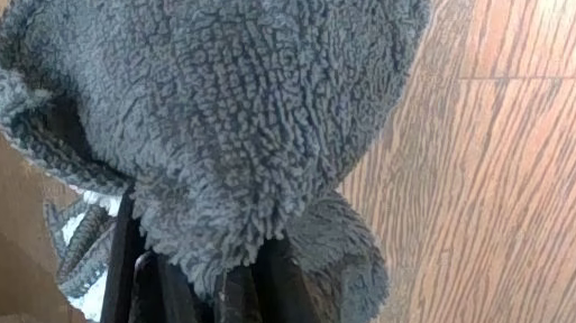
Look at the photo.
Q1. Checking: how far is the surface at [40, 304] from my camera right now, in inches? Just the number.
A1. 19.7

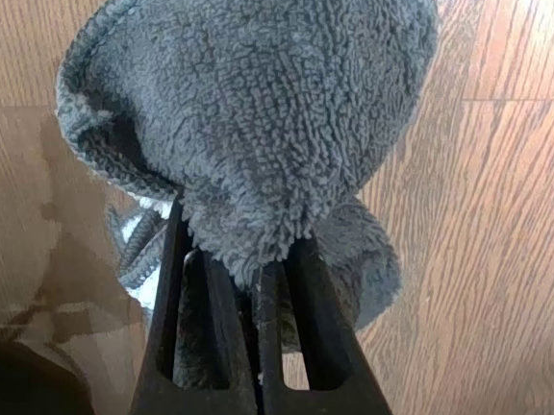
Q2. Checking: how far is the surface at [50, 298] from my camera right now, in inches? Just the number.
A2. 20.1

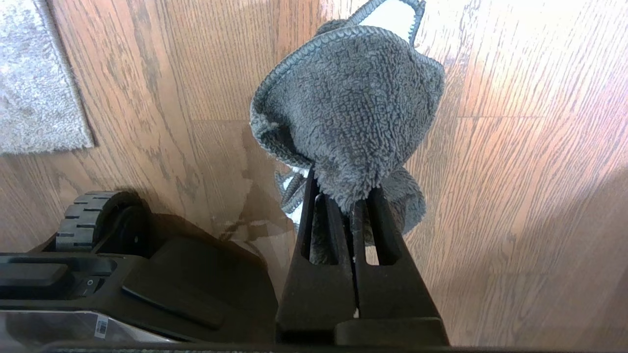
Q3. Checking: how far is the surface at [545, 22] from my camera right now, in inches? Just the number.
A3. 15.3

